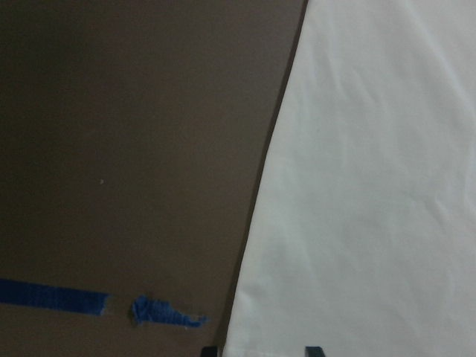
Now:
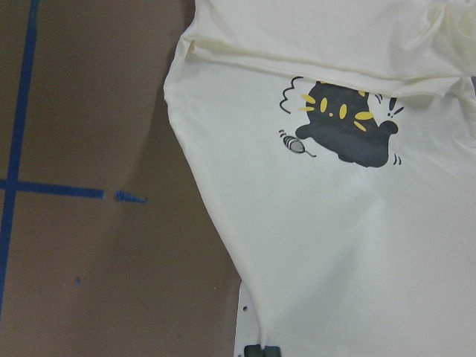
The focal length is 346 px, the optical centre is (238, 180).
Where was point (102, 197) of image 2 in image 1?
[100, 311]
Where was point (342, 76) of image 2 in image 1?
out of view
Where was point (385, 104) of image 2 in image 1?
out of view
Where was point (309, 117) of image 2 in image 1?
out of view
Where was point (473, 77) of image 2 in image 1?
out of view
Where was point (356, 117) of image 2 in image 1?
out of view
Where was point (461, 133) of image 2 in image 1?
out of view
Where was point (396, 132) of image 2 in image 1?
out of view
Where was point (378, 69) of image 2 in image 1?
out of view
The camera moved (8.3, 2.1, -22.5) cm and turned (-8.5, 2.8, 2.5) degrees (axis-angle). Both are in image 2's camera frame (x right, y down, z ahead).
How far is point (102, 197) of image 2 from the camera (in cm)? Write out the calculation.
In image 1: (100, 311)
Lens distortion: small
Corrected for the turn = (100, 311) rotated by (8.5, -2.8, -2.5) degrees = (91, 263)
Parallax in y = 263 - 197 = 66 px
Pixels from centre = 263 - 180 = 83 px
Depth = (focal length * move down - pixels from centre * move ahead) / parallax = (346 * 2.1 - 83 * (-22.5)) / 66 = (726.6 - (-1867.5)) / 66 = 2594.1 / 66 = 39.3 cm
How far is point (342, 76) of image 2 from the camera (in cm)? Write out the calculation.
In image 1: out of view, so can't triangulate
Depth: about 46.6 cm
